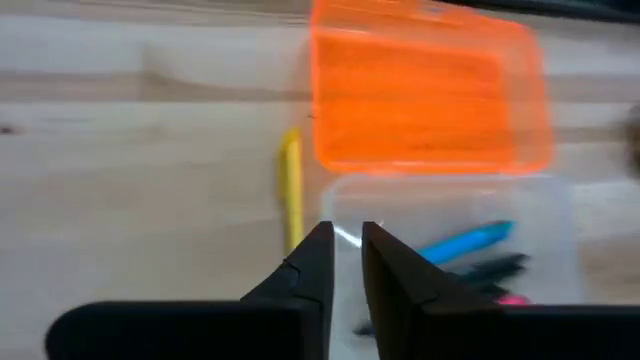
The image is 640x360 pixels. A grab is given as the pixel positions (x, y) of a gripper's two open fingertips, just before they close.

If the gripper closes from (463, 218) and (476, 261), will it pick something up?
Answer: Yes

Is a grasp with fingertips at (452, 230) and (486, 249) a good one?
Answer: No

